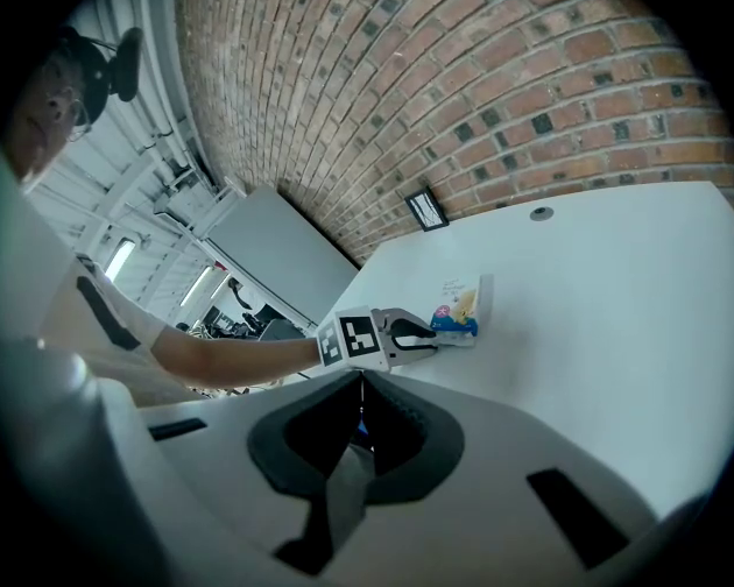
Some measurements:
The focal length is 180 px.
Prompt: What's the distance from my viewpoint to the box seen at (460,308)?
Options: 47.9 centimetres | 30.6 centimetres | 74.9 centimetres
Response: 30.6 centimetres

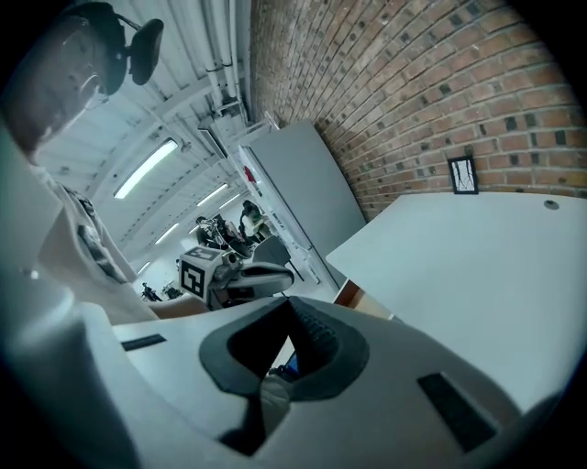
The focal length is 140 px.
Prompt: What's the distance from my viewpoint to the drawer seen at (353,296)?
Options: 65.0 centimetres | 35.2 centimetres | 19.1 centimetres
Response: 65.0 centimetres

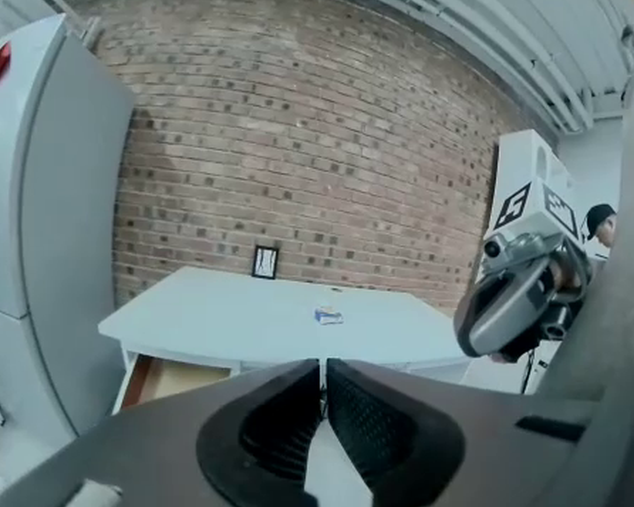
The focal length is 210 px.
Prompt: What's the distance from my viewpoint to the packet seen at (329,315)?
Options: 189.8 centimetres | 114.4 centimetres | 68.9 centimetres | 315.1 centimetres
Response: 68.9 centimetres

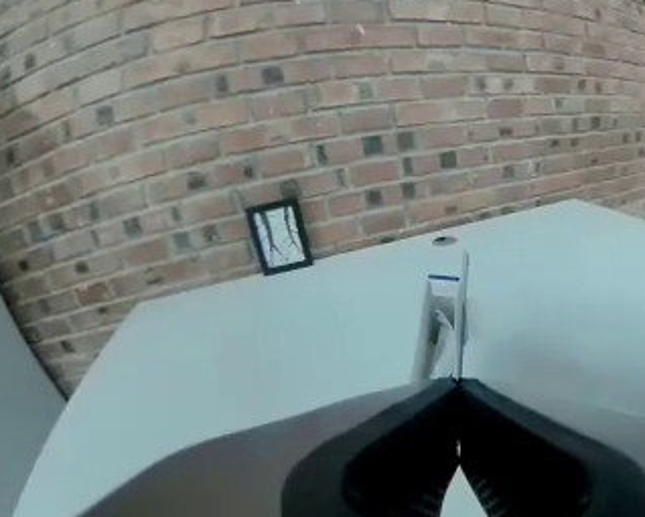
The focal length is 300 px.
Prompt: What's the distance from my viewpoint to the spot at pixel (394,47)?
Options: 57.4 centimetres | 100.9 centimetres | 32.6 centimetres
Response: 57.4 centimetres

